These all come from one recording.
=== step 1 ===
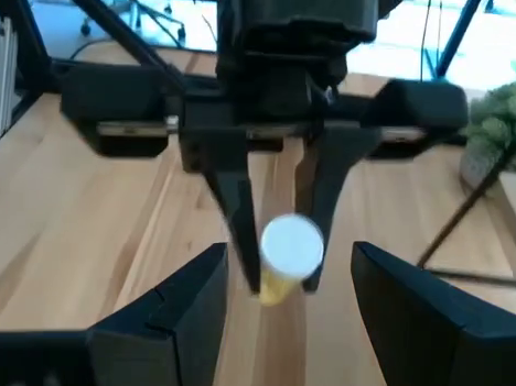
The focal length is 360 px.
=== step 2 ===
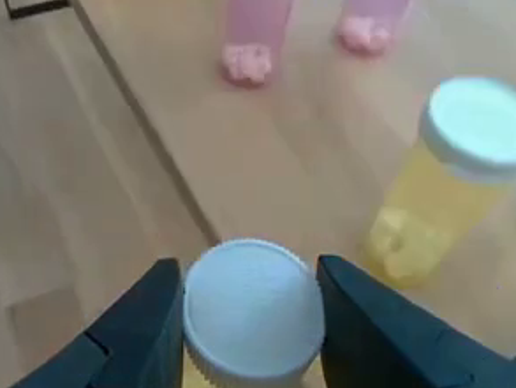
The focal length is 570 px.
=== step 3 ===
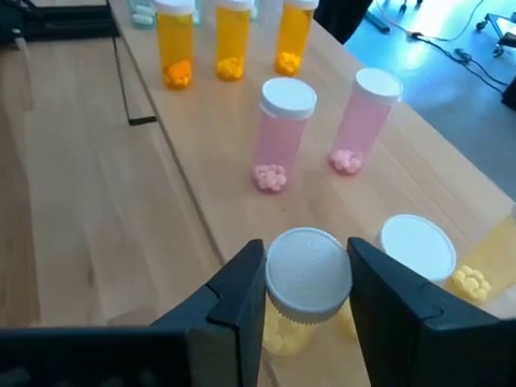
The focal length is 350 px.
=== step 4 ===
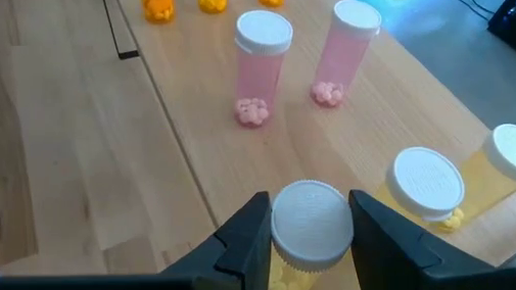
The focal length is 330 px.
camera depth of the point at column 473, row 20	230.1 centimeters.
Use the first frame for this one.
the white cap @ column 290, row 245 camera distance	14.9 centimeters.
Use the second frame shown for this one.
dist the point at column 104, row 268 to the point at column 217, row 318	24.5 centimeters.
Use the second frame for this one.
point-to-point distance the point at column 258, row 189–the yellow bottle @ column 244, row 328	9.9 centimeters.
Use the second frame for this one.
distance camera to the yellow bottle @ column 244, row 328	9.3 centimeters.
